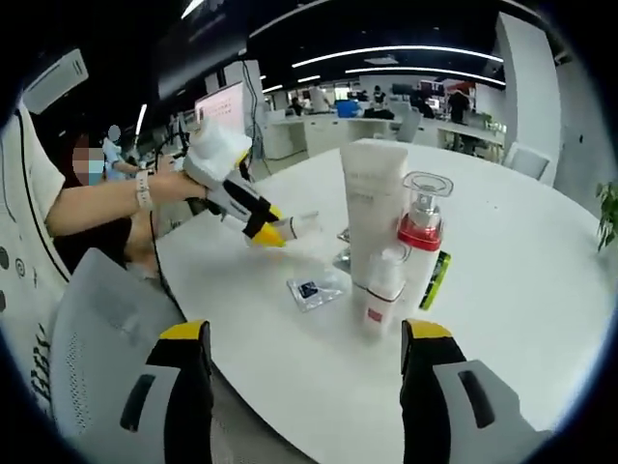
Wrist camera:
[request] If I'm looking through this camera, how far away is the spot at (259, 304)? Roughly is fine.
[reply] Its depth is about 10 inches.
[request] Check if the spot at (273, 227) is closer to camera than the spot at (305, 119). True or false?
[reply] True.
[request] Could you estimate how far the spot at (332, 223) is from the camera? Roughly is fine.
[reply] 16 inches.
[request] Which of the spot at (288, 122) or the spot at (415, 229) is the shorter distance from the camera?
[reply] That would be the spot at (415, 229).
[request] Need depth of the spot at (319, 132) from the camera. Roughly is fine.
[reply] Somewhere near 106 inches.
